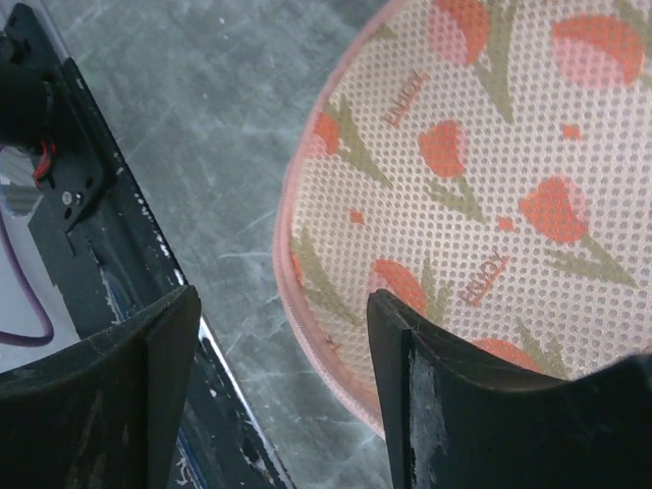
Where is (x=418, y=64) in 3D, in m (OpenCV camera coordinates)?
(0.035, -0.069, 0.171)

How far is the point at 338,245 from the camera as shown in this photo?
0.18m

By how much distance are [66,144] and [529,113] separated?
31.2 centimetres

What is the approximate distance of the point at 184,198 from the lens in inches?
10.77

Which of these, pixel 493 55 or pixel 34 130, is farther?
pixel 34 130

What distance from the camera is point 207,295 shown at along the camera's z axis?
266mm

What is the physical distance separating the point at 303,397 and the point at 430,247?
114mm

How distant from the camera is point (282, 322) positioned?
23.9 cm

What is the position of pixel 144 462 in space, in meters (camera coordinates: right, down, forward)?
(-0.038, 0.045, 0.090)

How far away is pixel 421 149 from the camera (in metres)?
0.17

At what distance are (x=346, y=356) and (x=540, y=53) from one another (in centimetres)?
13.1

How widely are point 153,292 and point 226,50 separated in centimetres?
16.0

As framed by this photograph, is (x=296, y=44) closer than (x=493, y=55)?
No

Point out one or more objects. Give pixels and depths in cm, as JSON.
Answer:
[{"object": "bag", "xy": [523, 173], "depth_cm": 15.8}]

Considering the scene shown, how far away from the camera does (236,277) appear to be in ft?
0.83

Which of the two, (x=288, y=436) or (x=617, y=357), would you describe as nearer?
(x=617, y=357)

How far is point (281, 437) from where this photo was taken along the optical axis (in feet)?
0.79

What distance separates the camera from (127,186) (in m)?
0.30
